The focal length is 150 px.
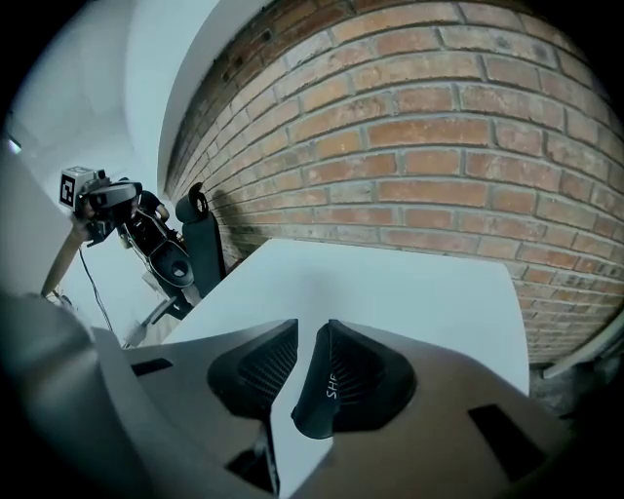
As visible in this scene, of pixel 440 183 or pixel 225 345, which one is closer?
pixel 225 345

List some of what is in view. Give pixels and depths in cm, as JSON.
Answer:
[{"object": "white table", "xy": [390, 284], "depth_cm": 29.7}]

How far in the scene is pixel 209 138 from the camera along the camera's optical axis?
46.7 cm

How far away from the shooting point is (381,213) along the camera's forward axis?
0.334 m

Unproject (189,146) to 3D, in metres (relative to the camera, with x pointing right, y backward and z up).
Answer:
(-0.679, -0.573, 0.571)

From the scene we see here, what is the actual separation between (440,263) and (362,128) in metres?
0.347

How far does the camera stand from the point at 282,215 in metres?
0.531

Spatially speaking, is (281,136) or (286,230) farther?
(286,230)

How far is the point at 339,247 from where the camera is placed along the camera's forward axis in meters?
0.455

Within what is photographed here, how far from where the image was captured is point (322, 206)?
1.357 feet

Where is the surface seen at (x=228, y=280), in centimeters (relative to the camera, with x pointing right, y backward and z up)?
(-30.2, -48.5, -10.8)

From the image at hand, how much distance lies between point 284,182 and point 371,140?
0.277 metres

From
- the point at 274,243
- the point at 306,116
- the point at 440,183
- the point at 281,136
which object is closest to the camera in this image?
the point at 440,183

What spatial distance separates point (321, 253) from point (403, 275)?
0.239 metres

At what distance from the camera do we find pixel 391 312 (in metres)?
0.247

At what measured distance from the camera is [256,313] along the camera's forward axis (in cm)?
33.5

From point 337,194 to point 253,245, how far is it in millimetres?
615

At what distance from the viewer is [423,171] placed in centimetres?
22.8
